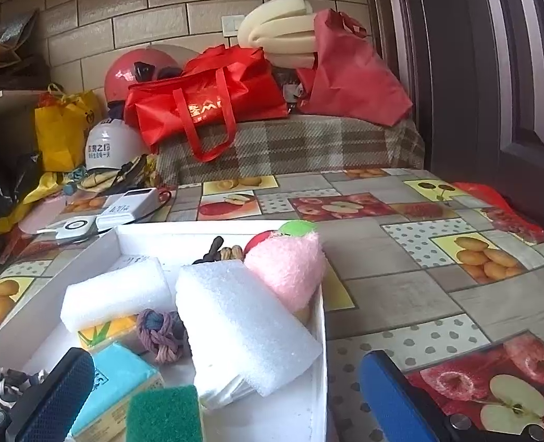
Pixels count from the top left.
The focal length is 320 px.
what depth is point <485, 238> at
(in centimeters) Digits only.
39.8

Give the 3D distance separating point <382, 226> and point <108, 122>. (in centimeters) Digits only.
81.2

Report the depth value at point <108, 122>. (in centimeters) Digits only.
84.3

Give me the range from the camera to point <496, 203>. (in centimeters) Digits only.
72.5

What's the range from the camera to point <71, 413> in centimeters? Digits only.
7.0

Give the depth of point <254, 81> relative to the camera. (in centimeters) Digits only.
76.3

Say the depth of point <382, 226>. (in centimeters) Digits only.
44.5

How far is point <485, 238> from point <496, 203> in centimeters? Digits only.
45.2

